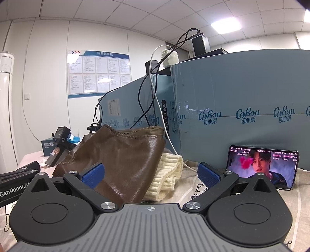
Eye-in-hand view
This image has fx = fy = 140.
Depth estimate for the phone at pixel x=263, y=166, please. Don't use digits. Twenty-one centimetres
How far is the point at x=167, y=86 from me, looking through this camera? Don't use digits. Forty-three centimetres
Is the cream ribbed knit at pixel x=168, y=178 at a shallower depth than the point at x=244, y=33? Yes
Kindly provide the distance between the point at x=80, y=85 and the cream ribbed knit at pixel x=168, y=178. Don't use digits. Two hundred twelve centimetres
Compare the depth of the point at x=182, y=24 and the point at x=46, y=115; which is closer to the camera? The point at x=46, y=115
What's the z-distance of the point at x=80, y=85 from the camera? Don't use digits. One hundred ninety-two centimetres
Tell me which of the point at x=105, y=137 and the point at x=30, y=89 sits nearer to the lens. The point at x=105, y=137
